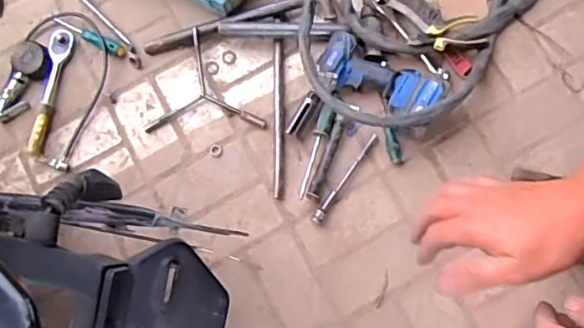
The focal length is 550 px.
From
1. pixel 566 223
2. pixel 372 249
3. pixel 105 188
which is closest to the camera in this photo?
pixel 566 223

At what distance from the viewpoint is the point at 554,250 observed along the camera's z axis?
0.376 meters

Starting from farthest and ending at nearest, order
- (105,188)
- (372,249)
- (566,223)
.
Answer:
1. (372,249)
2. (105,188)
3. (566,223)

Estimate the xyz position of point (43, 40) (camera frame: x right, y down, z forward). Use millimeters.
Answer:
(-495, -246, 1093)

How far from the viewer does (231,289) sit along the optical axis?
97.7 centimetres

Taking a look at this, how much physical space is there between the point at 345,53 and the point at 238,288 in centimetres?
47.6

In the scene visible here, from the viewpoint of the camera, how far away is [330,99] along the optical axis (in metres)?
0.961

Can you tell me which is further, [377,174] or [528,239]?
[377,174]

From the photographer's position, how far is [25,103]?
1.077m

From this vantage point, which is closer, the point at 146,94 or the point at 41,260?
the point at 41,260

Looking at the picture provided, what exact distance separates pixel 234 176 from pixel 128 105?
0.848 feet

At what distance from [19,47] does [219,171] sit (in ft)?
1.556

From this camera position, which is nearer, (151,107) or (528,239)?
(528,239)

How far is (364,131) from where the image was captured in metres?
1.046

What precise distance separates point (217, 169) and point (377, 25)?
421mm

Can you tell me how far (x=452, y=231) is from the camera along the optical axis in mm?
421

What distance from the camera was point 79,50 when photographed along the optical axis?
3.637ft

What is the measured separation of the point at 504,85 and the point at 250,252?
582 millimetres

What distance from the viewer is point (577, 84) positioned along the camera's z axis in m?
1.051

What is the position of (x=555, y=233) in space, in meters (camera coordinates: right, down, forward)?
(0.180, 0.047, 0.375)

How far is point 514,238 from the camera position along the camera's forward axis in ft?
1.271

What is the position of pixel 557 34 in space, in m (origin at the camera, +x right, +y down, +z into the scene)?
(0.522, -0.254, 1.077)

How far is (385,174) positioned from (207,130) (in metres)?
0.351
